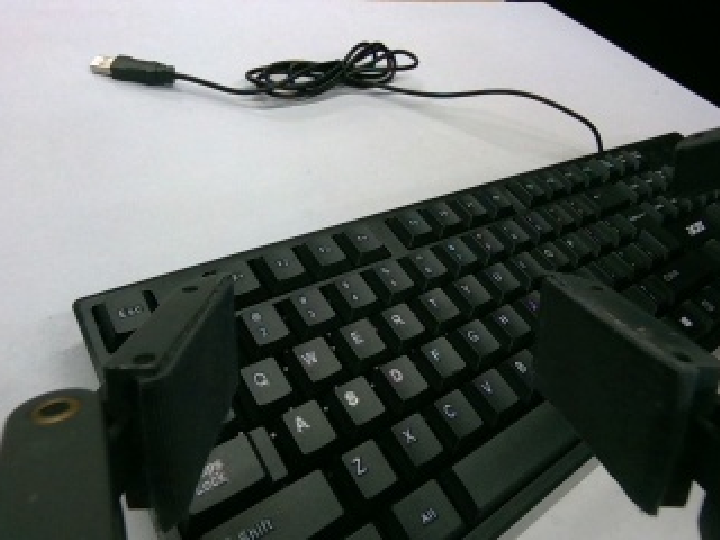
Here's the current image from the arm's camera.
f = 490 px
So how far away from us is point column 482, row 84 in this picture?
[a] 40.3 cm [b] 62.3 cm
[a]
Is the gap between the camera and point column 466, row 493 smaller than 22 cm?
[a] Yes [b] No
[a]
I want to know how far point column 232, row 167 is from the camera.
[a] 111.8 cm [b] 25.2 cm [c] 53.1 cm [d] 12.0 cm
[b]
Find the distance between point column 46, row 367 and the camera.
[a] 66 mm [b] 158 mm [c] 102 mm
[b]
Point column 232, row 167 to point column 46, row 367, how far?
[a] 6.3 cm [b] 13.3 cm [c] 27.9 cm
[b]
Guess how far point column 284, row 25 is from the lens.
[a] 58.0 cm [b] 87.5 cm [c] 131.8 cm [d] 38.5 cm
[d]
